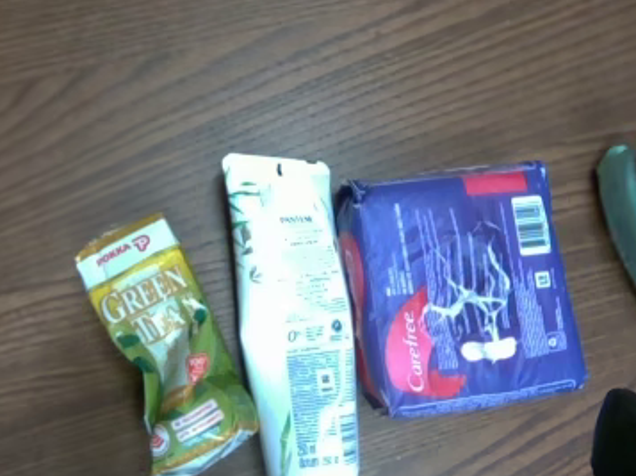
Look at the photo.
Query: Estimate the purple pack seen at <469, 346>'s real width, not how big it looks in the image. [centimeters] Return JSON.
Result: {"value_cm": 11.9}
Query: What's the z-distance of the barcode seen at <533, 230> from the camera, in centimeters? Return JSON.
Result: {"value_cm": 31.9}
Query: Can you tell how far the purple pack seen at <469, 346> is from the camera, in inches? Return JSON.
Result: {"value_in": 12.1}
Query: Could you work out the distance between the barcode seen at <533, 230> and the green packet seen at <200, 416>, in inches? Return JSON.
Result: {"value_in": 8.0}
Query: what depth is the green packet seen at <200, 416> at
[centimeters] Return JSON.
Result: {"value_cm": 28.1}
